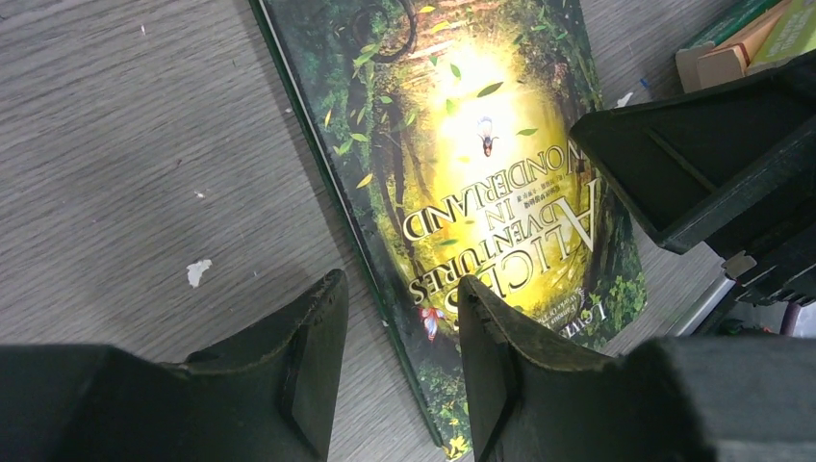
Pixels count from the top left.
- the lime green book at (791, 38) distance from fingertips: 238 millimeters
